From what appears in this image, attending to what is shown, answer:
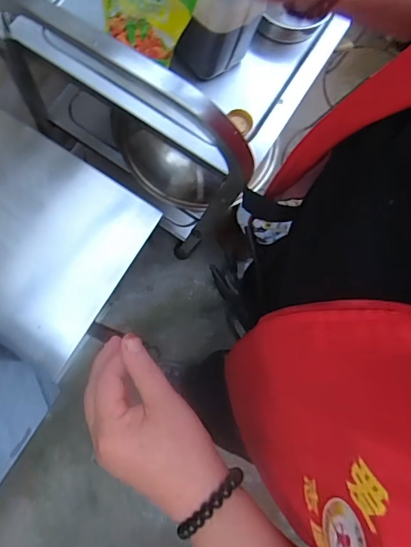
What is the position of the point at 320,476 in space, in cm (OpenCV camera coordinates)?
(5.0, 9.0, 25.6)

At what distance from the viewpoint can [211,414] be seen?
108.8 centimetres

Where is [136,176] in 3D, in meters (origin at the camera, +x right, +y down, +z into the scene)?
(-0.152, -0.215, 0.880)

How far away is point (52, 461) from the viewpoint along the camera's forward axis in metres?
1.231

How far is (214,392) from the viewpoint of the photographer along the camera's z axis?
1.108m

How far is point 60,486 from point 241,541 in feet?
3.477

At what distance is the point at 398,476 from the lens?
207mm

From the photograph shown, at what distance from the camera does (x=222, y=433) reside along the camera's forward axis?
1.065 metres

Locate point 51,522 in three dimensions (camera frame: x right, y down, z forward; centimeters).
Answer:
(-40.6, 58.3, 122.8)

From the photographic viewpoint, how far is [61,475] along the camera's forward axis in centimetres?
124.1

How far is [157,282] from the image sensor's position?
4.244 feet

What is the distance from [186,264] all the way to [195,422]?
3.181 ft

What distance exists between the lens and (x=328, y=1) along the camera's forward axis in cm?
29.2

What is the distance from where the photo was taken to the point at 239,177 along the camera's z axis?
547 millimetres
